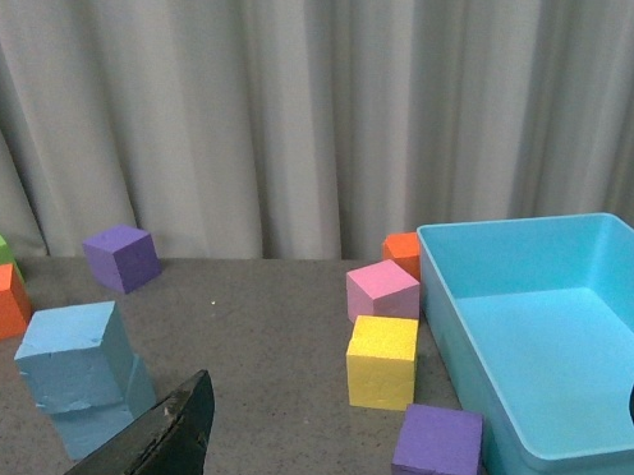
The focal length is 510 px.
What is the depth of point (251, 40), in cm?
60.7
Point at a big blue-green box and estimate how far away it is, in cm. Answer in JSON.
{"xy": [550, 309], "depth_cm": 60.4}
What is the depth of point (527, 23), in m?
0.569
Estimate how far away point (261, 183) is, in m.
0.700
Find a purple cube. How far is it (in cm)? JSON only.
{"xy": [436, 461], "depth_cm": 34.5}
